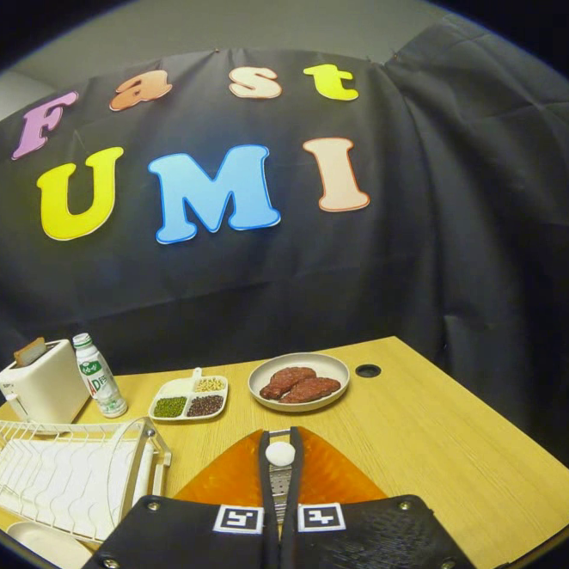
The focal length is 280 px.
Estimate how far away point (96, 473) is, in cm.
28.7
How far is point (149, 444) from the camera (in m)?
0.362
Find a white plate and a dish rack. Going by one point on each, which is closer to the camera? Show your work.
White plate: pixel (329, 368), depth ≈ 55.1 cm
Dish rack: pixel (92, 475), depth ≈ 28.0 cm
Depths: 28.0 < 55.1
Closer to the camera: dish rack
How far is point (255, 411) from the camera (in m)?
0.459
